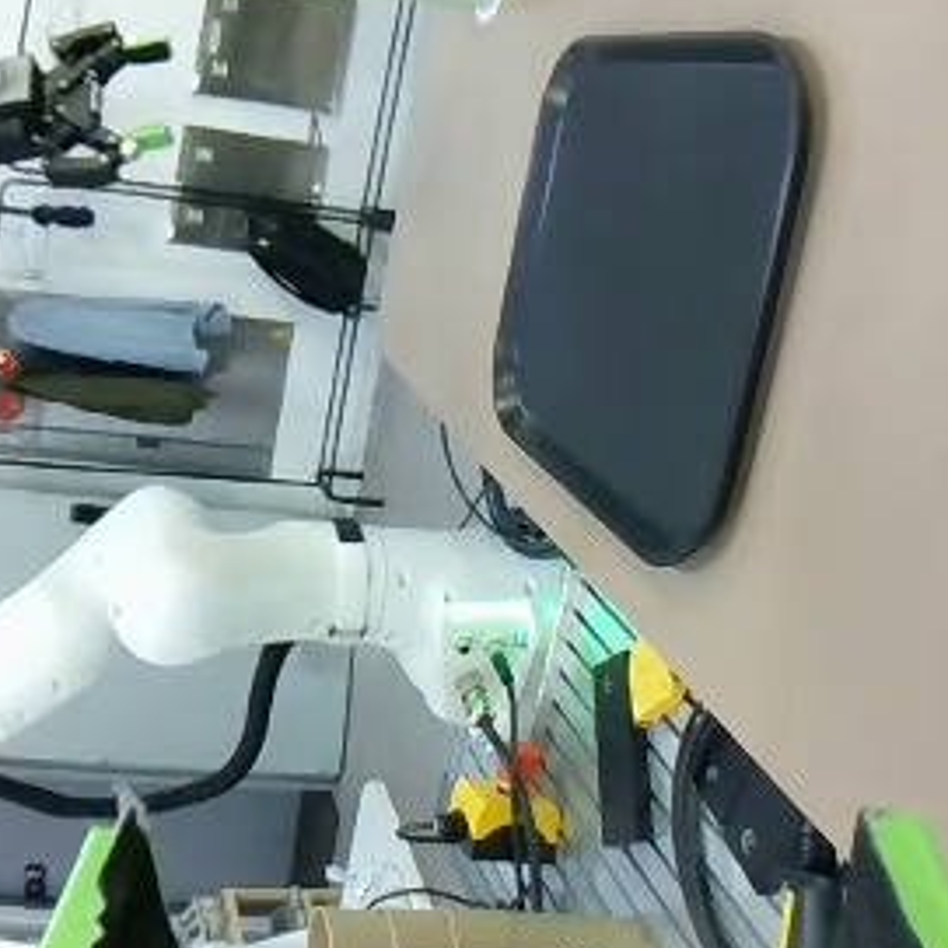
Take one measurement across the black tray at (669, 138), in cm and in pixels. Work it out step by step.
Actual size ≈ 26.5 cm
Opposite edges: (598, 514), (693, 37)
Apparent size = √((693 - 598)² + (514 - 37)²) = 486 px
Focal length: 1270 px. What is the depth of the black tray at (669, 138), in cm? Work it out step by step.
Distance = focal length × actual size / apparent size = 1270 × 26.5 / 486 = 69.2 cm
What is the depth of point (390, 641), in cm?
113.9
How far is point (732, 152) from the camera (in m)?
0.598
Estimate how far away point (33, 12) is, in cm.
392.1
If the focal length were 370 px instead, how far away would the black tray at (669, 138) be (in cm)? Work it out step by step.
Distance = focal length × actual size / apparent size = 370 × 26.5 / 486 = 20.2 cm
